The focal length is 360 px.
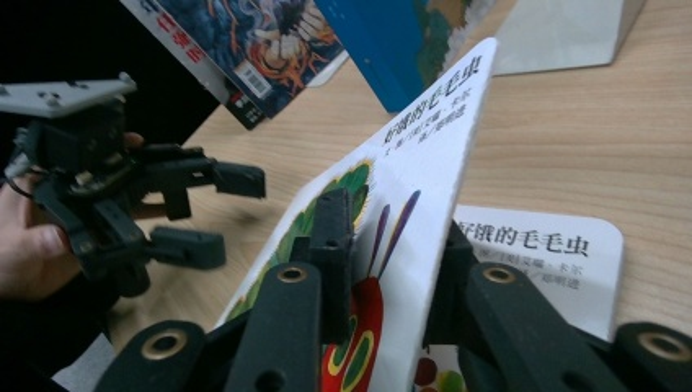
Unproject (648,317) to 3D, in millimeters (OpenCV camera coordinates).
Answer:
(96, 38, 111)

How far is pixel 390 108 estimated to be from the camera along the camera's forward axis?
10.55 inches

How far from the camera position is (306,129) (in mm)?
340

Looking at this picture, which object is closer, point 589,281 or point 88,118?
point 589,281

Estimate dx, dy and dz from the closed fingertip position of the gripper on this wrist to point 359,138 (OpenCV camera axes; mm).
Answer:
(3, -51, 165)

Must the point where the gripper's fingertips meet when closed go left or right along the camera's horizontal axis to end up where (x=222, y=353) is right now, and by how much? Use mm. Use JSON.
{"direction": "left", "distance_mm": 32}

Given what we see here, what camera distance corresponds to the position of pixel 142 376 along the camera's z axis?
5.0 centimetres

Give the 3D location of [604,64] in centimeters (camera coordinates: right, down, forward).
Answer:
(13.6, -6.9, 18.4)

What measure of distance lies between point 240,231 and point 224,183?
0.139 ft

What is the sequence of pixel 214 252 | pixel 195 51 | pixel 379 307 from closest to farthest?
1. pixel 379 307
2. pixel 214 252
3. pixel 195 51

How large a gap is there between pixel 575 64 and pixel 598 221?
4.21 inches

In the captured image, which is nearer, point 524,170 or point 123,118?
point 524,170

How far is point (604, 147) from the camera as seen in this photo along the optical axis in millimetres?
155

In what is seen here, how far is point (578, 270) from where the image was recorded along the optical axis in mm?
123

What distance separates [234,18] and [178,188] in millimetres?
210

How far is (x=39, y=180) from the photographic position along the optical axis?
0.711 ft

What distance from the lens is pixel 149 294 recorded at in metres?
0.309

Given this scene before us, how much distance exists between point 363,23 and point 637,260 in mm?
183

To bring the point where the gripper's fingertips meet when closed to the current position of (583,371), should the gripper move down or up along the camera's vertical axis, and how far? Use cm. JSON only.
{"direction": "down", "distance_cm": 1.8}

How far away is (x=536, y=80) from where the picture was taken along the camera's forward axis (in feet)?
0.674

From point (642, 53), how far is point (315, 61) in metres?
0.308

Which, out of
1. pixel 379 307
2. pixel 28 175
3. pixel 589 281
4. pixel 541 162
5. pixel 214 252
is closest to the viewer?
pixel 379 307

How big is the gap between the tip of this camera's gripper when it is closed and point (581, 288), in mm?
76

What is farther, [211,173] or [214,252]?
[211,173]

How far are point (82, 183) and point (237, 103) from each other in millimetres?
225

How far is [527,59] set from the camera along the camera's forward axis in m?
0.219

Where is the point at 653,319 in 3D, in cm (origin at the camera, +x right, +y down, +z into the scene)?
(9.6, 3.9, 11.0)
